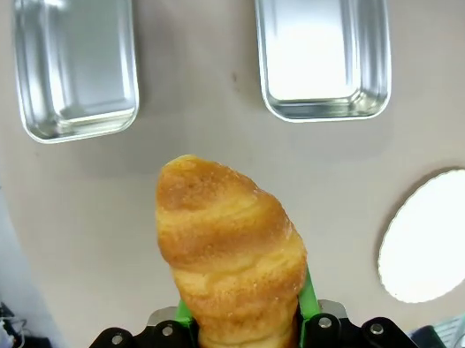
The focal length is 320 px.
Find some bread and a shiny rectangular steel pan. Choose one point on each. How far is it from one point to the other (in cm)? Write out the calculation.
Bread: pixel (232, 246), depth ~ 10.3 cm
Shiny rectangular steel pan: pixel (72, 37), depth ~ 28.9 cm
Offset across the image ~ 25.5 cm
Depth offset = 28.9 - 10.3 = 18.6 cm
Total distance = sqrt(offset across the image**2 + depth offset**2) = sqrt(25.5**2 + 18.6**2) = 31.6 cm
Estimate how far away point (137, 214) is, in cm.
37.9
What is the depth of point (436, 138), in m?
0.347
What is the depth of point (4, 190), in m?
0.359
